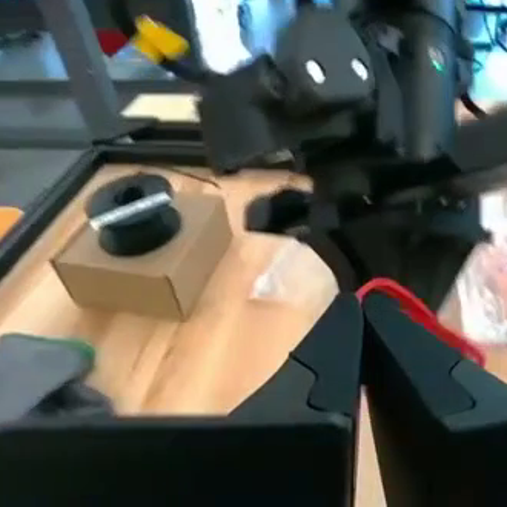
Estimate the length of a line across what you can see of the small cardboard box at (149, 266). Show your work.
Real size ≈ 14.0 cm
Endpoints: (69, 294), (231, 239)
Size in the image = √((231 − 69)² + (294 − 239)²) = 171 px
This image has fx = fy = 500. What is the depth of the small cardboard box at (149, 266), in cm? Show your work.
Depth = focal length × real size / size in the image = 500 × 14.0 / 171 = 40.9 cm
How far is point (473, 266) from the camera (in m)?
0.381
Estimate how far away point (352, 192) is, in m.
0.200
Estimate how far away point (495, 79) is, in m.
2.533
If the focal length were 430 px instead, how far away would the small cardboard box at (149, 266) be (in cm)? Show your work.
Depth = focal length × real size / size in the image = 430 × 14.0 / 171 = 35.2 cm
